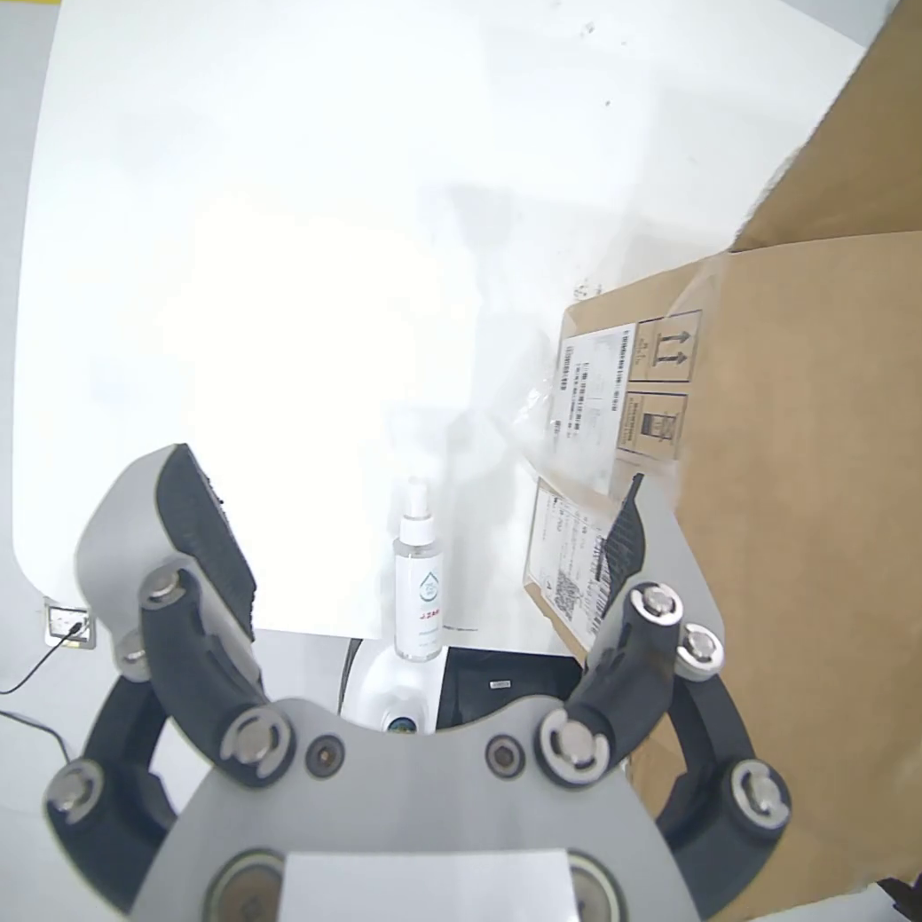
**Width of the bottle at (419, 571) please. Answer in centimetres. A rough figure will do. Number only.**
4

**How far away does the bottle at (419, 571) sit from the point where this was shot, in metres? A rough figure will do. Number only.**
0.31

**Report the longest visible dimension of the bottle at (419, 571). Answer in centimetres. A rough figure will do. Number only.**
14

